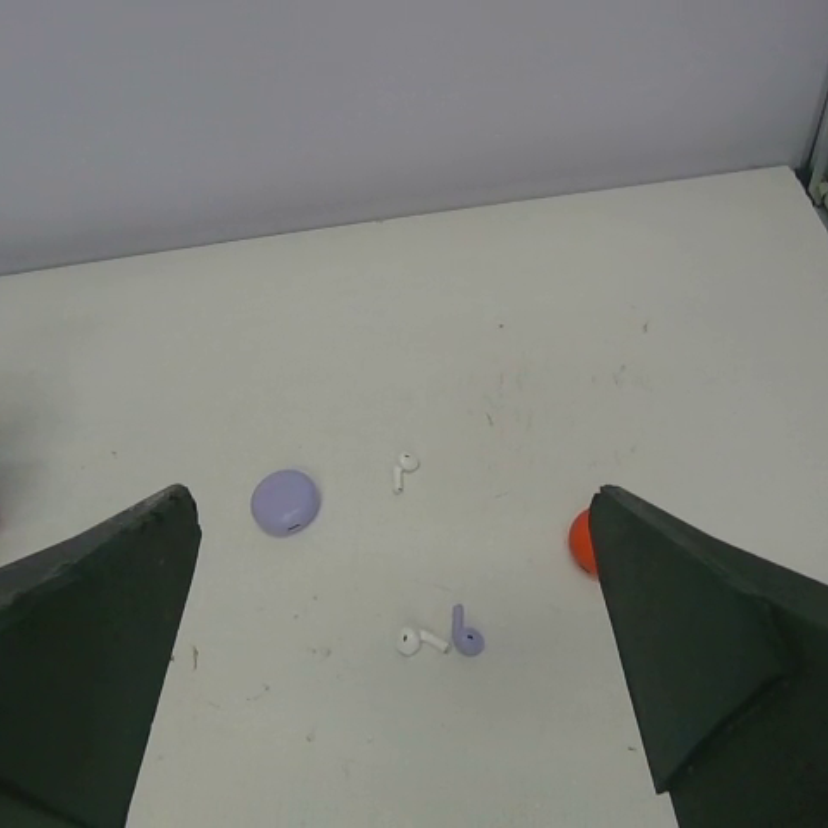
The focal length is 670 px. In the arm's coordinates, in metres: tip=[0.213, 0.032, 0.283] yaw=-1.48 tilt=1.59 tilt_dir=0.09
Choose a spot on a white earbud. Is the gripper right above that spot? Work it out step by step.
White earbud: at (407, 464)
Spot straight below the gripper: (504, 780)
Offset right in the picture ≈ -0.051 m
Offset up in the picture ≈ 0.212 m
Picture right, in the arm's axes = (cos(yaw), sin(yaw)) = (cos(-1.48), sin(-1.48)) = (0.091, -0.996)
Picture up, in the arm's axes = (-sin(yaw), cos(yaw)) = (0.996, 0.091)
Move = offset right × picture right + offset up × picture up = -0.051 × (0.091, -0.996) + 0.212 × (0.996, 0.091) = (0.207, 0.070) m
Goal = tip + move = (0.213, 0.032) + (0.207, 0.070) = (0.420, 0.102) m
Length of the move = √(0.207² + 0.070²) = 0.219 m
Lined up (within 0.02 m)? 0.219 ≥ 0.02, so no
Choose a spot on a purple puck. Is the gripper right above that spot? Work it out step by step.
Purple puck: at (285, 499)
Spot straight below the gripper: (504, 780)
Offset right in the picture ≈ -0.136 m
Offset up in the picture ≈ 0.181 m
Picture right, in the arm's axes = (cos(yaw), sin(yaw)) = (cos(-1.48), sin(-1.48)) = (0.091, -0.996)
Picture up, in the arm's axes = (-sin(yaw), cos(yaw)) = (0.996, 0.091)
Move = offset right × picture right + offset up × picture up = -0.136 × (0.091, -0.996) + 0.181 × (0.996, 0.091) = (0.168, 0.152) m
Goal = tip + move = (0.213, 0.032) + (0.168, 0.152) = (0.381, 0.184) m
Length of the move = √(0.168² + 0.152²) = 0.227 m
Lined up (within 0.02 m)? 0.227 ≥ 0.02, so no
